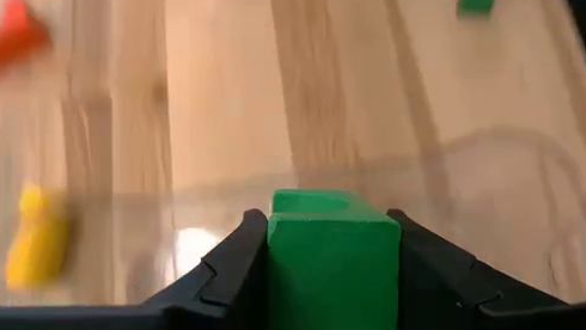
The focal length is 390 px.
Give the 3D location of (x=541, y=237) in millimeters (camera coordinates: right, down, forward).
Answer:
(166, 48, 260)

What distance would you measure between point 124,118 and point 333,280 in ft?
0.817

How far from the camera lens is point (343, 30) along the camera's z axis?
0.998ft

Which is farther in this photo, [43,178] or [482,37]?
[482,37]

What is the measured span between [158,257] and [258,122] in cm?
11.7

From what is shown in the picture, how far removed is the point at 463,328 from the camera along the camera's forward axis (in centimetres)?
6.2

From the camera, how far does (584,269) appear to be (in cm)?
25.4

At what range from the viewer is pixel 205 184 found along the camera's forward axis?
0.896ft

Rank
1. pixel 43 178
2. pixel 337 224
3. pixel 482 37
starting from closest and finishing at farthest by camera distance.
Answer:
pixel 337 224
pixel 43 178
pixel 482 37

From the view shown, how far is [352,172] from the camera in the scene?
27.4 cm

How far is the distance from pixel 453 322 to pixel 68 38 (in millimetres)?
343

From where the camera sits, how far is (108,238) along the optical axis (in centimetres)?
26.4

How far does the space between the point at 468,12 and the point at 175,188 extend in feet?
0.863

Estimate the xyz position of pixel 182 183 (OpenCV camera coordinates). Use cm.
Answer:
(-7.9, 1.3, 27.3)

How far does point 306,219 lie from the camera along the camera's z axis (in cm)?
8.7

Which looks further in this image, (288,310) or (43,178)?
(43,178)

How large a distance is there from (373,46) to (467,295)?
0.266 meters

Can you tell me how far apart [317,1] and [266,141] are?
0.410 ft

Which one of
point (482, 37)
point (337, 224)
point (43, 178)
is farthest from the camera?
point (482, 37)

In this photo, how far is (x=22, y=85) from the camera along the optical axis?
0.296 m

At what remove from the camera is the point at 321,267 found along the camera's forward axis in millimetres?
87

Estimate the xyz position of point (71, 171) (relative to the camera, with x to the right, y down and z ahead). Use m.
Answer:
(-0.161, 0.005, 0.277)

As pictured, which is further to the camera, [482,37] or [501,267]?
[482,37]
